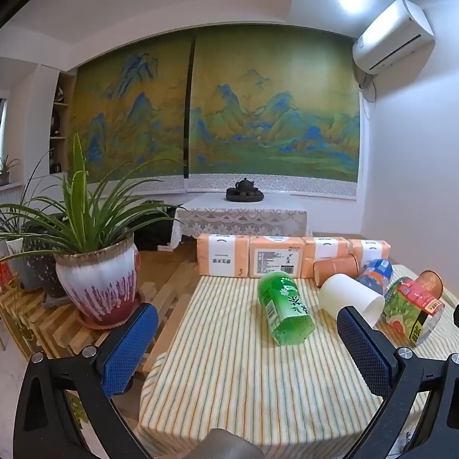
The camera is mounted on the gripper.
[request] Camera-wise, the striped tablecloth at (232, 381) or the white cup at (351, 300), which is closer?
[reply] The nearer to the camera, of the striped tablecloth at (232, 381) and the white cup at (351, 300), is the striped tablecloth.
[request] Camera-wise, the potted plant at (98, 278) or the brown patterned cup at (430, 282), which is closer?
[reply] The nearer to the camera, of the potted plant at (98, 278) and the brown patterned cup at (430, 282), is the potted plant.
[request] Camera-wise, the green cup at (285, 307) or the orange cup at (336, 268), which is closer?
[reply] The nearer to the camera, of the green cup at (285, 307) and the orange cup at (336, 268), is the green cup.
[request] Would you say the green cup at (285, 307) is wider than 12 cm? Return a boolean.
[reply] False
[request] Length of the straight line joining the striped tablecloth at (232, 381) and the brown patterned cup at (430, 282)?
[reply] The distance from the striped tablecloth at (232, 381) to the brown patterned cup at (430, 282) is 0.398 m.
